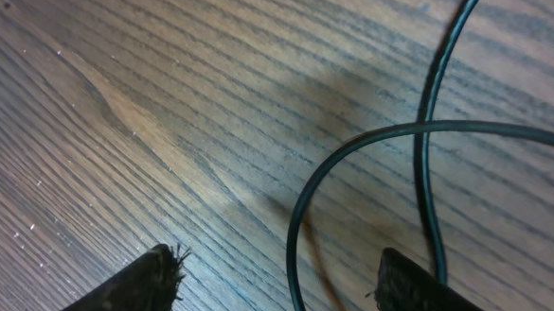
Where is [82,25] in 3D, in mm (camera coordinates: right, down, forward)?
(-91, -61, 143)

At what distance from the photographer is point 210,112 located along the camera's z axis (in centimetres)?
13.4

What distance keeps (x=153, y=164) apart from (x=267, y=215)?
57 mm

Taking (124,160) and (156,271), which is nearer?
(156,271)

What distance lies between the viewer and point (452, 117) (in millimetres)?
116

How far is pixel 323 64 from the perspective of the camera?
12.4 cm

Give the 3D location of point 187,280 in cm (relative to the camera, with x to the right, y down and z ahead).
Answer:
(-4.1, 5.7, 14.2)

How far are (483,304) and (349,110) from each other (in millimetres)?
92

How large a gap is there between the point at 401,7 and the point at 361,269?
106mm

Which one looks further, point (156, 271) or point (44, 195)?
point (44, 195)

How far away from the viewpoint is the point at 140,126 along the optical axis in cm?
14.1

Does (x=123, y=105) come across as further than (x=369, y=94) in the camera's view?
Yes

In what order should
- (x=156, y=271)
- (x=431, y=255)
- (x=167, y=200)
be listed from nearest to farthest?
(x=156, y=271), (x=431, y=255), (x=167, y=200)

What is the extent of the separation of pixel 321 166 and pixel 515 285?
86mm

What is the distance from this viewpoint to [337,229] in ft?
0.418

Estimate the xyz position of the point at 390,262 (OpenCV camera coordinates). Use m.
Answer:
(0.032, 0.030, 0.087)

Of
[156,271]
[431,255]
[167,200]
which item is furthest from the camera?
[167,200]

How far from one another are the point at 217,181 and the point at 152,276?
6.2 centimetres

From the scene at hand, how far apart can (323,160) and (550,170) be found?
3.28 inches

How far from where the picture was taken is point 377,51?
0.392 feet

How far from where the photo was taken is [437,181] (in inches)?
4.67

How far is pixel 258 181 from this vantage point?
13.2cm

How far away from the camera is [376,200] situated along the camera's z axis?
4.87 inches
